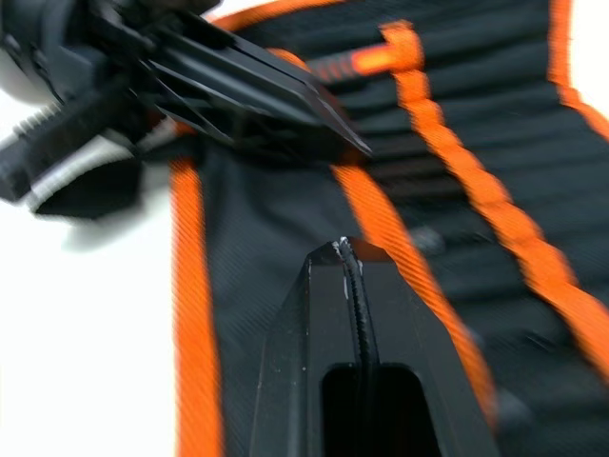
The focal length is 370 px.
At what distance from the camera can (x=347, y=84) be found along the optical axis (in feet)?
0.515

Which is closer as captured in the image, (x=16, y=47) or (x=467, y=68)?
(x=16, y=47)

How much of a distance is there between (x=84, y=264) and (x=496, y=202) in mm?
137

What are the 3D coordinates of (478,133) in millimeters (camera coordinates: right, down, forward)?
(68, -36, 145)

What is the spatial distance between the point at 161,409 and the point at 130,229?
2.51 inches

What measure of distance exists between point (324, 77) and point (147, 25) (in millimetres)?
70

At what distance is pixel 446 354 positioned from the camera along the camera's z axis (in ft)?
0.198

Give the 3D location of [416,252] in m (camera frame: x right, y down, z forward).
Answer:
(0.034, 0.008, 0.112)

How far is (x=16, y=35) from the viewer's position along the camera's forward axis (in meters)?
0.113

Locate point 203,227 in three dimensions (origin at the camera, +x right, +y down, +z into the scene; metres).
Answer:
(-0.034, 0.001, 0.125)

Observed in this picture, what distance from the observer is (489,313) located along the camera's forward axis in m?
0.098

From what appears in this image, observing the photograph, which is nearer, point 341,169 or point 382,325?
point 382,325

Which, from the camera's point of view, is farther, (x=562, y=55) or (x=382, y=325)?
(x=562, y=55)

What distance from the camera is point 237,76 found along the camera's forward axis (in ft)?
0.396

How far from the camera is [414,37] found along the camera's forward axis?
0.521 feet

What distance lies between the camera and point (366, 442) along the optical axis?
61mm

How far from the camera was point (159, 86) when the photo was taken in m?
0.122

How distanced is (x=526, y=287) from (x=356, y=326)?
0.212 feet

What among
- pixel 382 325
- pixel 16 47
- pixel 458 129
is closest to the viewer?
pixel 382 325

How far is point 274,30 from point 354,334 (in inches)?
6.02

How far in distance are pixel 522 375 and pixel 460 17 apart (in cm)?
14.6

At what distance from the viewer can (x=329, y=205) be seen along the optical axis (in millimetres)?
125

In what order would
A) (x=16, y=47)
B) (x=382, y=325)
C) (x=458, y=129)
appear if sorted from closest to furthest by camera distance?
(x=382, y=325) → (x=16, y=47) → (x=458, y=129)
